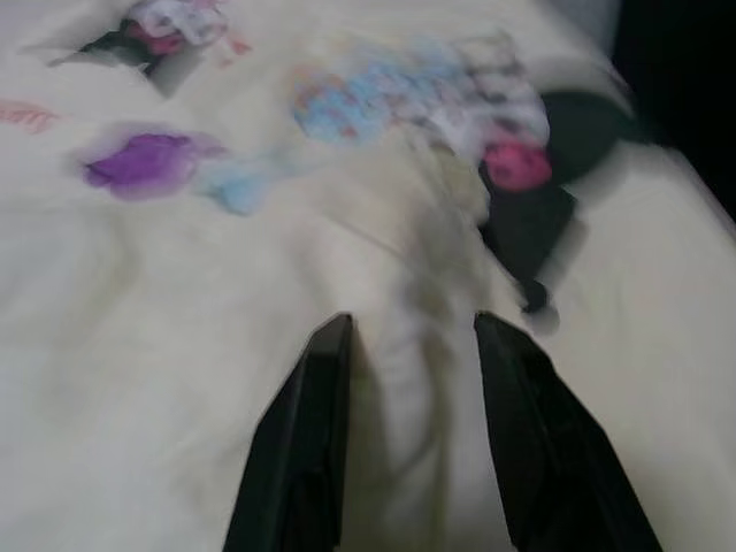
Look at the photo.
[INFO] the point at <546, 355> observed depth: 8.8 centimetres.
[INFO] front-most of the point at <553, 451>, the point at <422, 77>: The point at <553, 451>.
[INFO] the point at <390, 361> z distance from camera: 10.7 centimetres.
